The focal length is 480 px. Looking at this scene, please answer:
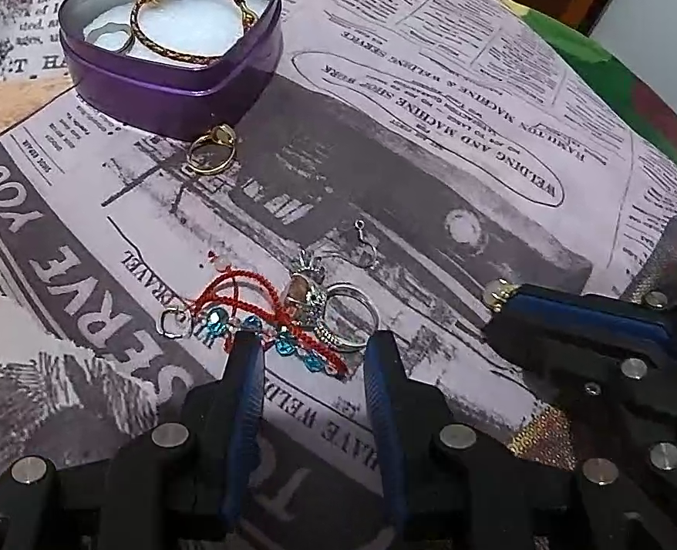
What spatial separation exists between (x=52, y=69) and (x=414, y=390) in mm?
207

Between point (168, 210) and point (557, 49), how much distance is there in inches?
9.87

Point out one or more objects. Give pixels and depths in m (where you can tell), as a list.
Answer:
- purple heart-shaped tin (170, 89): 0.150 m
- braided gold bangle (193, 20)

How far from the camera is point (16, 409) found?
9.0 cm

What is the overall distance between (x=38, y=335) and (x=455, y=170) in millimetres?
150

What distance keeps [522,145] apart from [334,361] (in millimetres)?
121

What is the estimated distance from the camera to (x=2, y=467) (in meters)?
0.079

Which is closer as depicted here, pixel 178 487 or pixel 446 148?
pixel 178 487

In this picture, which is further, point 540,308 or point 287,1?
point 287,1

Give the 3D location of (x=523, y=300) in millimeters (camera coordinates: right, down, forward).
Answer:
(55, 8, 134)

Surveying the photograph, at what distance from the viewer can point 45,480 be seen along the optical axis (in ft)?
0.204

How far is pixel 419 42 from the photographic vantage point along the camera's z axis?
216mm

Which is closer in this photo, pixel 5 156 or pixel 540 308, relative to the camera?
pixel 540 308

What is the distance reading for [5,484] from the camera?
59 mm

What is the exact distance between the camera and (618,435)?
0.299 ft

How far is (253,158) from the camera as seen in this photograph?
0.541 ft

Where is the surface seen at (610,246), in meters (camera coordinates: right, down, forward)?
(0.105, -0.009, 0.161)

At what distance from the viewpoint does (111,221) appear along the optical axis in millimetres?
144
